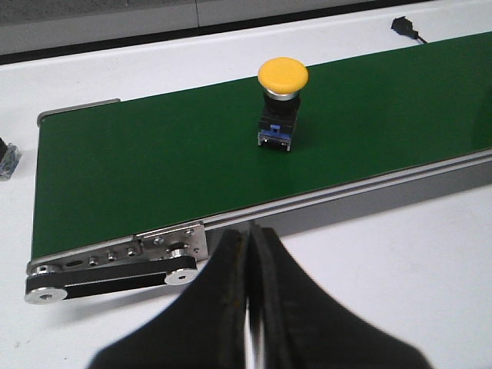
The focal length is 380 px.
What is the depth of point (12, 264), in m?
0.350
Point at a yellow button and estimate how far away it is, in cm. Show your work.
Position in the image: (282, 74)
Edges: (258, 75), (307, 75)
Size in pixels = 307 − 258 = 49 px
Real size ≈ 3.6 cm
Depth = focal length × real size / size in pixels = 380 × 3.6 / 49 = 27.9 cm
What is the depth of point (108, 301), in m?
0.330
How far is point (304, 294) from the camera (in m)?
0.079
